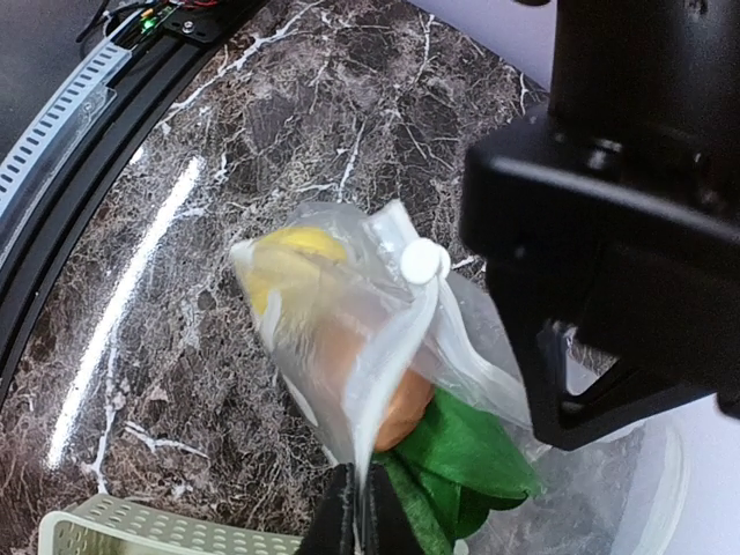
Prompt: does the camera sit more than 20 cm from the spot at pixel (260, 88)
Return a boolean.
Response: true

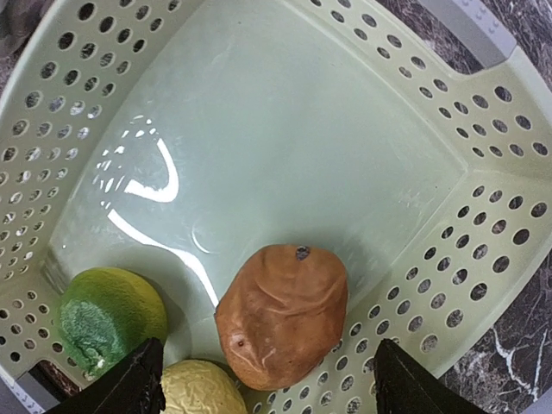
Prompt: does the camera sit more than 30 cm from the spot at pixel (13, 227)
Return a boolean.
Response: false

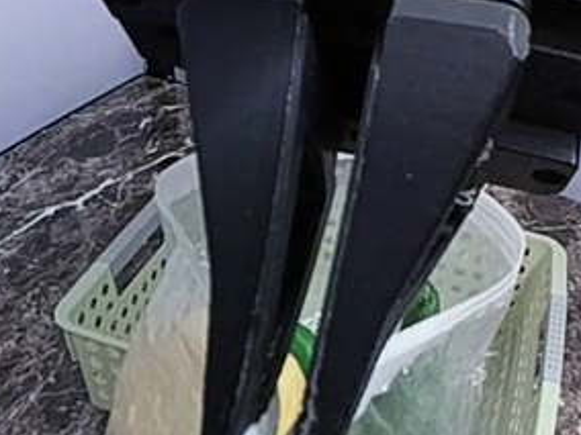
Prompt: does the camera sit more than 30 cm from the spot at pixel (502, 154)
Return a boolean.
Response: false

